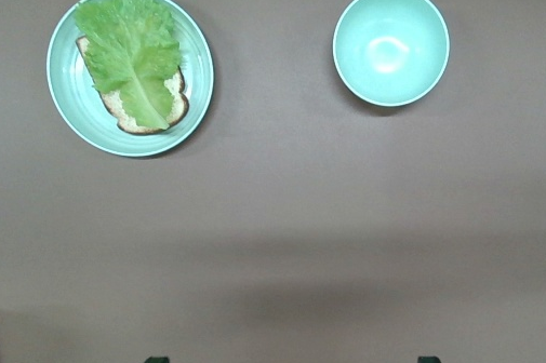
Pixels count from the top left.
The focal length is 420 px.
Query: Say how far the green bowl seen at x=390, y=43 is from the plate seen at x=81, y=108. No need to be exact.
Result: About 40 centimetres.
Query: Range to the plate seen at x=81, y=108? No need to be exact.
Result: Depth: 52 centimetres.
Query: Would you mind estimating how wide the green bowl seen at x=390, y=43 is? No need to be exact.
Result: Close to 13 centimetres.
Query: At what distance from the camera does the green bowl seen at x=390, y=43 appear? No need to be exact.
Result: About 52 centimetres.
